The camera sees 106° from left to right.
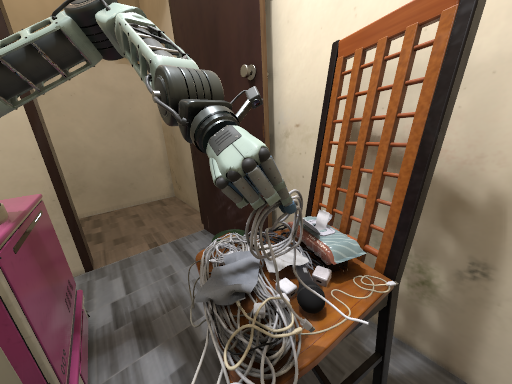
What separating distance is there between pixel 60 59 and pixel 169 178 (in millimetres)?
2337

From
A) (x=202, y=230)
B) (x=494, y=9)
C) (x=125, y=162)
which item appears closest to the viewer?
(x=494, y=9)

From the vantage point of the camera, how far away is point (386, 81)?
1.964 ft

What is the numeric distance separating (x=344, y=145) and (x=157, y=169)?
250.4cm

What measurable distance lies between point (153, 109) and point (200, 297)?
2.591 m

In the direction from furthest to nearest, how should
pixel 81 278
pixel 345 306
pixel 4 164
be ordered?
pixel 81 278 → pixel 4 164 → pixel 345 306

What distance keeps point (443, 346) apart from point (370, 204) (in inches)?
23.41

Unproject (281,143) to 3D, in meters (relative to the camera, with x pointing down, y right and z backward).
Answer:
(-0.247, 0.130, -0.986)

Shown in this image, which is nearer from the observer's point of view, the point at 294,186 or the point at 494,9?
the point at 494,9

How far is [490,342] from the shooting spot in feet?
1.807

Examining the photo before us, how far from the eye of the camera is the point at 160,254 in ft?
4.555

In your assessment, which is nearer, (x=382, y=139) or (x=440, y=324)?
(x=382, y=139)

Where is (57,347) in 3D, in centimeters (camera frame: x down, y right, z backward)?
(41.0, -52.4, -51.1)

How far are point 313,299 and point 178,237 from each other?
4.814ft

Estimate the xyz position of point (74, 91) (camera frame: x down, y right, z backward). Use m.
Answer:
(-0.996, -1.798, -1.918)

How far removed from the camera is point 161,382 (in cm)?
66.1

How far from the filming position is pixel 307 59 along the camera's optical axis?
77.9cm

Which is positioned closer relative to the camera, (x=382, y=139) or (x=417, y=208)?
(x=417, y=208)

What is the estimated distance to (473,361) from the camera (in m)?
0.590

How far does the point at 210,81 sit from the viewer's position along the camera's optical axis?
0.271m

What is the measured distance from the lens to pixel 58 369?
0.483 metres

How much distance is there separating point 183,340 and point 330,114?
3.361 ft

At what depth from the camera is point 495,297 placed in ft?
1.715
